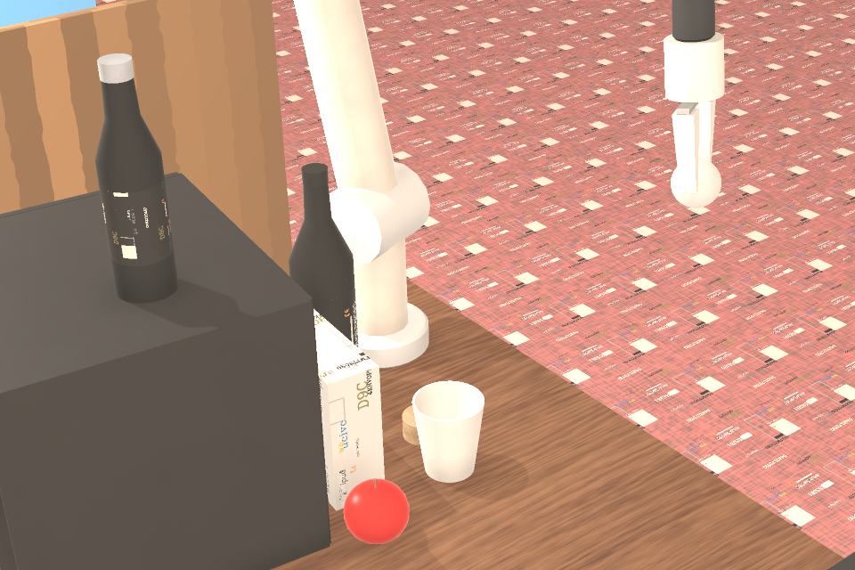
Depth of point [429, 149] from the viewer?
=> 13 ft, roughly.
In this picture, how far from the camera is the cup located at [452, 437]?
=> It's 5 ft away.
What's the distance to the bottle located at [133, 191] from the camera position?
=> About 4 ft from the camera.
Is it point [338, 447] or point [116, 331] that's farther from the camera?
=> That would be point [338, 447].
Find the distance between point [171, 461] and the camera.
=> Close to 4 ft.
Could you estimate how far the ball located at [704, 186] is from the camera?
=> I'd estimate 4 ft.
